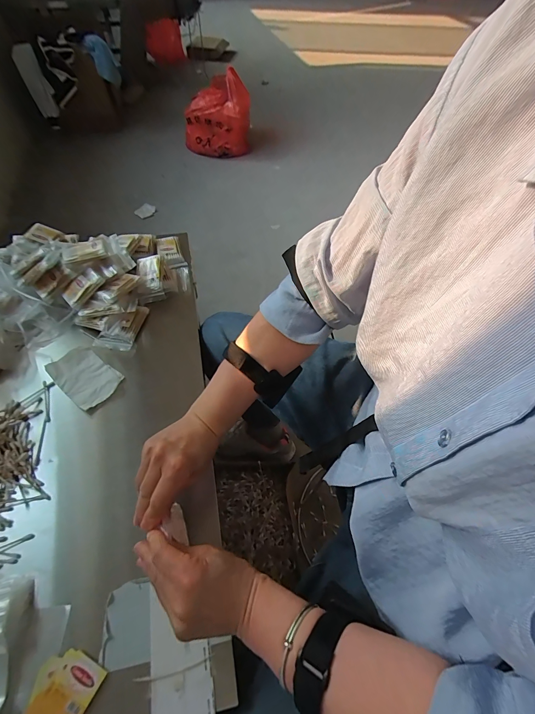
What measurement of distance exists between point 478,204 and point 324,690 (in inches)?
13.58

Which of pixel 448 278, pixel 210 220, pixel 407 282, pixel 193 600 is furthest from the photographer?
pixel 210 220

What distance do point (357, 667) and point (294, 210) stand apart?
6.189 feet

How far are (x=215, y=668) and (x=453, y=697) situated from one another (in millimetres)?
253

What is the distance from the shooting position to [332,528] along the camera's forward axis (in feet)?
2.715

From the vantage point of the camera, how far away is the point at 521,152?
0.533 ft

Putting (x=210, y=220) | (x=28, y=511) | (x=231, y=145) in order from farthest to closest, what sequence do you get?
1. (x=231, y=145)
2. (x=210, y=220)
3. (x=28, y=511)

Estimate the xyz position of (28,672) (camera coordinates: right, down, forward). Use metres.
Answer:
(-0.243, 0.320, 0.324)

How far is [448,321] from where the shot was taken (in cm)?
20.0

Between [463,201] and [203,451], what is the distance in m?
0.325

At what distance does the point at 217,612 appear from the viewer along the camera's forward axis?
28.9 centimetres

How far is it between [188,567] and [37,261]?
1.790ft

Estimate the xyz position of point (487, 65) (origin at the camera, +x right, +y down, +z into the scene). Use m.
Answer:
(0.112, -0.148, 0.162)

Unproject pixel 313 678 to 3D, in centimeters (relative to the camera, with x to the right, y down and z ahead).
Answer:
(3.5, 24.3, 24.0)

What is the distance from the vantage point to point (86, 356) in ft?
1.752

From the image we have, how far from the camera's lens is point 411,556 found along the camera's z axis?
0.969 ft

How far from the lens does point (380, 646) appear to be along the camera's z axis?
0.245m

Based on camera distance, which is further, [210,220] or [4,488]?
[210,220]

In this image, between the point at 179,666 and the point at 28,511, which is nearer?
the point at 179,666

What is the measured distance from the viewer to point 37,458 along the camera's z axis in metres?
0.450

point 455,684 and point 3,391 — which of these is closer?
point 455,684

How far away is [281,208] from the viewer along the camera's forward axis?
1.720 meters

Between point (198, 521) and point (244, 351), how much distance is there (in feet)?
0.854
